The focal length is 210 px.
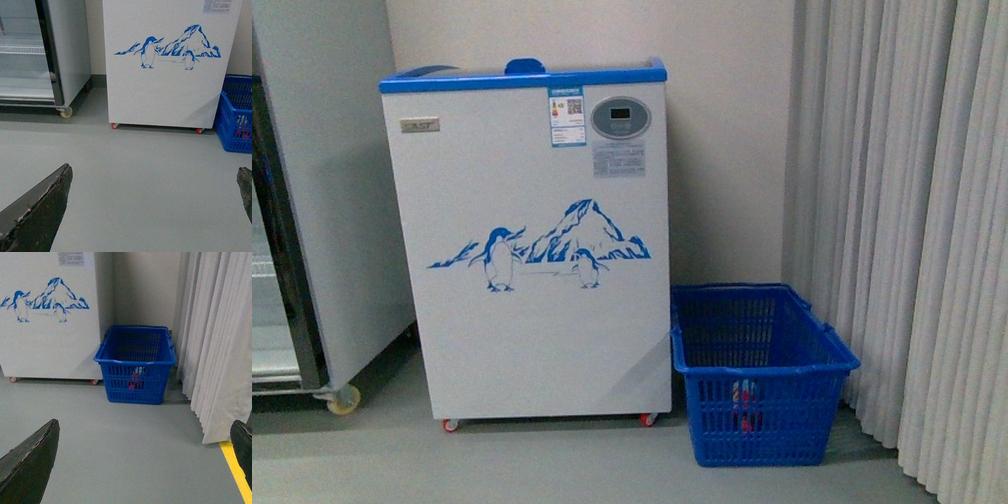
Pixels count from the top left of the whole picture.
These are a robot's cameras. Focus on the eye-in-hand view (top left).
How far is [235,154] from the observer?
89.0 cm

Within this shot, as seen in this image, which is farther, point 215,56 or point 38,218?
point 215,56

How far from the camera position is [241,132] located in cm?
85.2

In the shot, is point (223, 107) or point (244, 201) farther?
point (223, 107)

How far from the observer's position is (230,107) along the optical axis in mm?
819

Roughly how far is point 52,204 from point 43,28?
902 mm

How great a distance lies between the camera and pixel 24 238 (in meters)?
0.066

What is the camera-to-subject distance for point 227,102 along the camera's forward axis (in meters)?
0.854

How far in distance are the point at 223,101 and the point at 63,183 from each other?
93.4cm

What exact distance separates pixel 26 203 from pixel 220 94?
0.959m

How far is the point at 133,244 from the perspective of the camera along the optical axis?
586mm

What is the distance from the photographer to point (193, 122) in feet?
3.229

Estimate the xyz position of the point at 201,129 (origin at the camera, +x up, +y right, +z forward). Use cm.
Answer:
(-1.7, 37.0, 101.3)

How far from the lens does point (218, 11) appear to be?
747 millimetres

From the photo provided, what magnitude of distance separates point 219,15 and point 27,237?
89.7cm

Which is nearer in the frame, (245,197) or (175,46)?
(245,197)

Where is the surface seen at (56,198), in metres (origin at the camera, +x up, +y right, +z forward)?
(-0.029, -0.028, 0.084)

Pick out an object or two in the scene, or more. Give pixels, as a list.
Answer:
- bare grey floor (140, 174)
